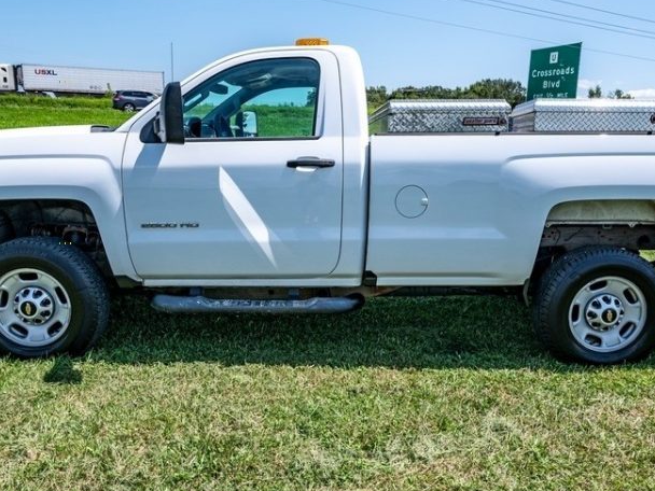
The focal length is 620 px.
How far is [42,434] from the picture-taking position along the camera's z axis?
3.12 meters

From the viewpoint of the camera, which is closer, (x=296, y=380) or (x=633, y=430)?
(x=633, y=430)

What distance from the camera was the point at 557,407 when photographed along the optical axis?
332 centimetres

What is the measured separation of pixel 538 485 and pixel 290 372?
1.65 meters

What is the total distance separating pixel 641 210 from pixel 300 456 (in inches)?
102

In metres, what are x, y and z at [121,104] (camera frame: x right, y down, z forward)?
(-12.71, -8.69, 39.51)

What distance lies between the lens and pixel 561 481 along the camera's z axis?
2.68 metres

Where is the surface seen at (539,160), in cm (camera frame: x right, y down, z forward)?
(126, -50, 365)

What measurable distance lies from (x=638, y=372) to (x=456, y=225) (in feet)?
4.77

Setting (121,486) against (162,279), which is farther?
(162,279)

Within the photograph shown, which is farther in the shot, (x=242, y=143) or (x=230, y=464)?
(x=242, y=143)

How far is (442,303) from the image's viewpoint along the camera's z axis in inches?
208

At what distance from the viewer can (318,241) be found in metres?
3.85

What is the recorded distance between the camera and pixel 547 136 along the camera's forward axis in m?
3.66

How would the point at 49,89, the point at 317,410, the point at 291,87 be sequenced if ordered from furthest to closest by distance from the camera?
the point at 49,89
the point at 291,87
the point at 317,410

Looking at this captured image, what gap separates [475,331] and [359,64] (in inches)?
81.9

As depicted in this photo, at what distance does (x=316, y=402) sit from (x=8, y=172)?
2.34 metres

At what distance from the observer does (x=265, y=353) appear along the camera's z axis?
4.13m

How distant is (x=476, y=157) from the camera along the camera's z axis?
12.1 ft

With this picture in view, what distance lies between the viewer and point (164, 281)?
13.4ft

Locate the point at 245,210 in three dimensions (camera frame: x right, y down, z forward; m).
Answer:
(-0.50, -0.21, 3.84)

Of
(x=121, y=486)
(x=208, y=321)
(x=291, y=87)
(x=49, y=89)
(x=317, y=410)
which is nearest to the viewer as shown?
(x=121, y=486)

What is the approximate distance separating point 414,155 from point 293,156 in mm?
725
